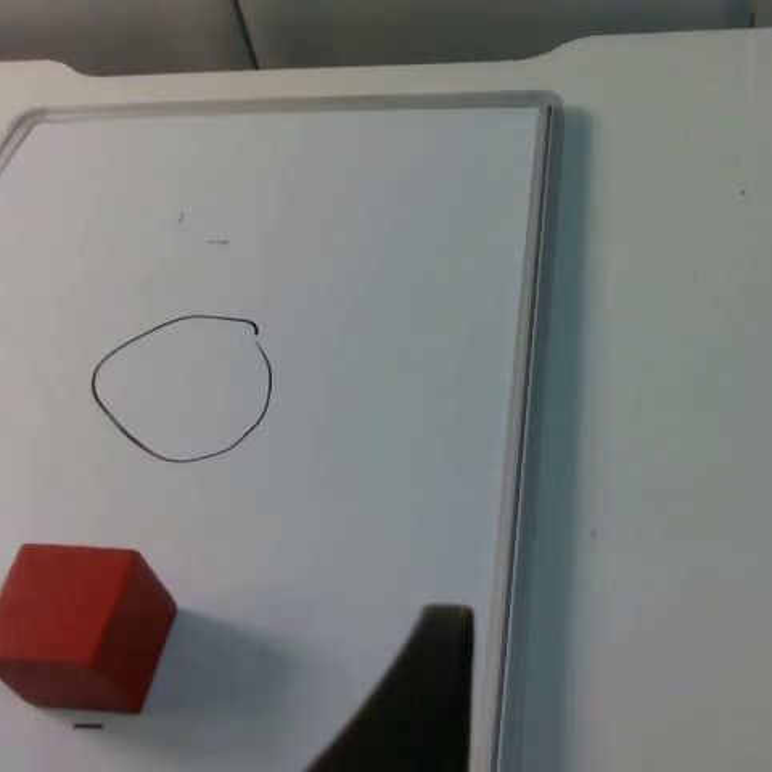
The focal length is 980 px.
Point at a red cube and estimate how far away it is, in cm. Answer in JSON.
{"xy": [86, 611], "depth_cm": 37.1}
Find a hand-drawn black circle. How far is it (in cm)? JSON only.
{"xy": [235, 320], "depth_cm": 54.6}
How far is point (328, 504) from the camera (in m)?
0.46
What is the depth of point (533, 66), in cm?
70.2
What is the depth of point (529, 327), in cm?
52.7
